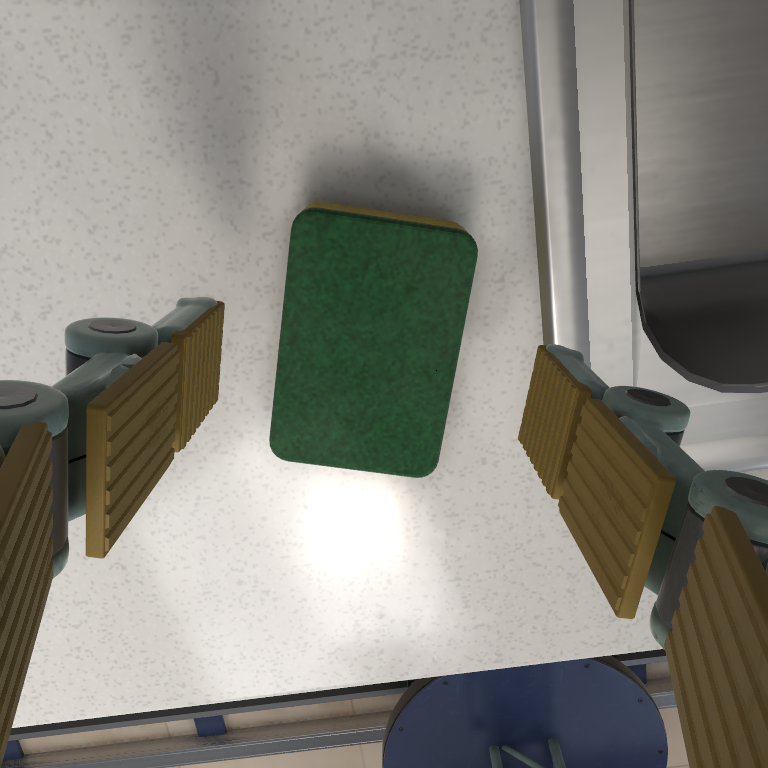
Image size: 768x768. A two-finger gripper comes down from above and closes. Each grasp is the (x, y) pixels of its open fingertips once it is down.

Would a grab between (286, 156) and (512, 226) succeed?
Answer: No

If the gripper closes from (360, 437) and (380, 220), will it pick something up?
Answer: No

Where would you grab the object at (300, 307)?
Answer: [[257, 319], [479, 350]]

